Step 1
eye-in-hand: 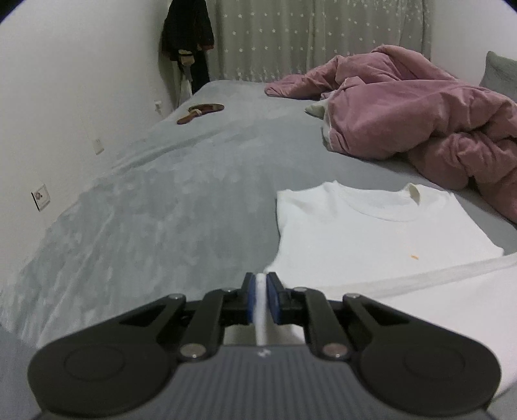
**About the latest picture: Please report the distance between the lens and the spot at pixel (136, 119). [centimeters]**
146.7

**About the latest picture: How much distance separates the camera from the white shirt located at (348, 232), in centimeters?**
26.6

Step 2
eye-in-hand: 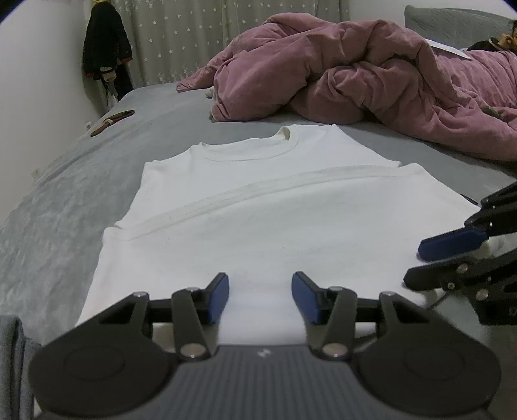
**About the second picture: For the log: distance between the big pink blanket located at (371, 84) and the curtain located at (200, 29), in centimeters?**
221.8

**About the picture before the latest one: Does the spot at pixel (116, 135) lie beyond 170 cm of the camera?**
No.

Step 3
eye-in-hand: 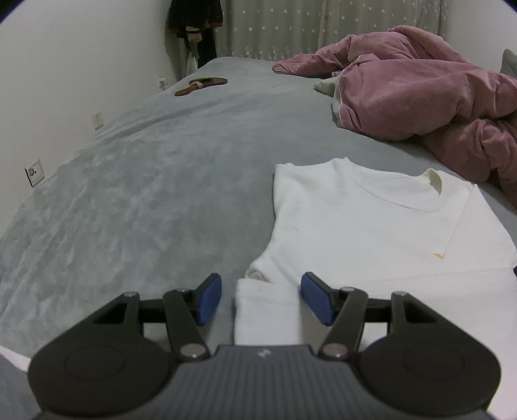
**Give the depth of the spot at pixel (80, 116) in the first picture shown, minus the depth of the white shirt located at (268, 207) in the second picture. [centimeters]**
69.2

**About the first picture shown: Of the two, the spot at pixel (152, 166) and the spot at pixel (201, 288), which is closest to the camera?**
spot at pixel (201, 288)

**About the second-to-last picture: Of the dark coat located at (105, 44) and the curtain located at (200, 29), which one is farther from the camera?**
curtain

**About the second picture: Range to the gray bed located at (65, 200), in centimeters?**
28.4

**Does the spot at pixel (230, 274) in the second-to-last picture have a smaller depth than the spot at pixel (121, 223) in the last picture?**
Yes.

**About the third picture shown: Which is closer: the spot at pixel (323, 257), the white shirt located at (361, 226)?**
spot at pixel (323, 257)

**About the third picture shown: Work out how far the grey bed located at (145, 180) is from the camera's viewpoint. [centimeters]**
24.9

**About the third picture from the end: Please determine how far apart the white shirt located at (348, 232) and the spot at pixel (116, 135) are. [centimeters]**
153.9

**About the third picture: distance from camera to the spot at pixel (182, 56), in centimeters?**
182.4

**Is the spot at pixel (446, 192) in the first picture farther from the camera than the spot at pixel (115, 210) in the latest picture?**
Yes.

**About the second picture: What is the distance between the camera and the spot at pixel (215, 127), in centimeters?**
45.1

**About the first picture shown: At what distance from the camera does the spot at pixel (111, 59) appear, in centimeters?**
105.0

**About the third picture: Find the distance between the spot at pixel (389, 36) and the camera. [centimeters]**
45.1

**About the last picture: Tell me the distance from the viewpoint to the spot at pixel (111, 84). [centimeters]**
107.3

